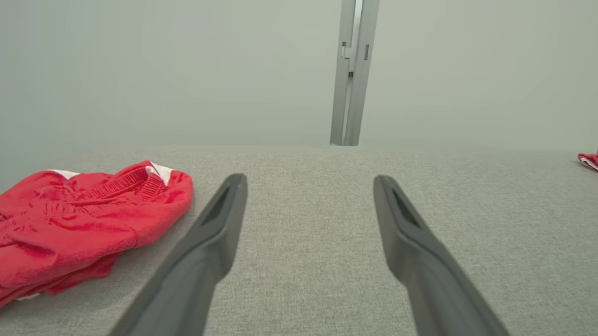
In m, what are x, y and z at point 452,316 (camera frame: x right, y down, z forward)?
(0.031, 0.030, 0.063)

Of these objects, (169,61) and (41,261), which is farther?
(169,61)

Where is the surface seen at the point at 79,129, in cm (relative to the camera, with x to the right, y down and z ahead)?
(-56.7, -10.0, 80.9)

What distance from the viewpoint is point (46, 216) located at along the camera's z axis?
239 mm

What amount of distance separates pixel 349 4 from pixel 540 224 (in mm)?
596

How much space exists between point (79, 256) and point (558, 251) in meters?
0.421

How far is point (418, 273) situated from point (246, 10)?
754mm

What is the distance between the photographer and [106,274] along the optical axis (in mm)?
261

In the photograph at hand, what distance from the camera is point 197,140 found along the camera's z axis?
0.844 metres

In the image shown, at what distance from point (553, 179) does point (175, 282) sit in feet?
1.799

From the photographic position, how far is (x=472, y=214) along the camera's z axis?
35.2cm

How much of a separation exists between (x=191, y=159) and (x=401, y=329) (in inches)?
13.77

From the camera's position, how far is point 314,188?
1.276 ft

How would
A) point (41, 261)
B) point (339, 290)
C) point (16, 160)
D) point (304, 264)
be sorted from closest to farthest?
1. point (41, 261)
2. point (339, 290)
3. point (304, 264)
4. point (16, 160)

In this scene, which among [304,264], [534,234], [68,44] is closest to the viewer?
[304,264]

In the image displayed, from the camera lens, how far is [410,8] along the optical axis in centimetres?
72.0

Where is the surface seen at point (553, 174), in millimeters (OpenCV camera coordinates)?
(383, 9, 465)

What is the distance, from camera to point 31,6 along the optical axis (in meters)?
0.672

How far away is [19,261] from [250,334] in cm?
16.6

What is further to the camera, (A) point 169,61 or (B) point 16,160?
(B) point 16,160

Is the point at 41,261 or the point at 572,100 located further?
the point at 572,100

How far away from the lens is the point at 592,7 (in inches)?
29.07

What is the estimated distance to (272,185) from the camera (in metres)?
0.391
